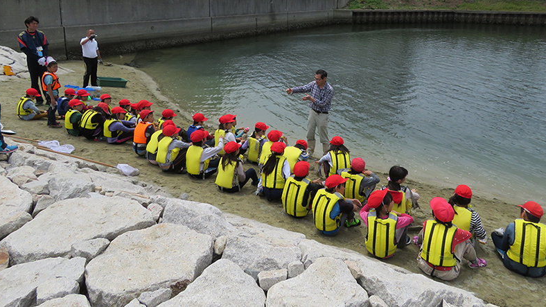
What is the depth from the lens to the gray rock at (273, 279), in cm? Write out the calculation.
Edge pixels: (257, 280), (287, 276)
Actual span across the line of sight ≈ 29.0 cm
Span in pixels = √((287 - 257)² + (280 - 276)²) = 30 px
Focal length ≈ 400 px
Distance = focal length × actual span / span in pixels = 400 × 29.0 / 30 = 386.7 cm
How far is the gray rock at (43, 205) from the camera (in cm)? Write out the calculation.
Edge pixels: (31, 214), (54, 198)
Actual span across the line of sight ≈ 33.4 cm
Span in pixels = √((54 - 31)² + (214 - 198)²) = 28 px
Distance = focal length × actual span / span in pixels = 400 × 33.4 / 28 = 477.1 cm
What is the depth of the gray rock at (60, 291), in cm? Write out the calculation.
Edge pixels: (36, 295), (78, 283)
Actual span across the line of sight ≈ 37.8 cm
Span in pixels = √((78 - 36)² + (295 - 283)²) = 44 px
Distance = focal length × actual span / span in pixels = 400 × 37.8 / 44 = 343.6 cm
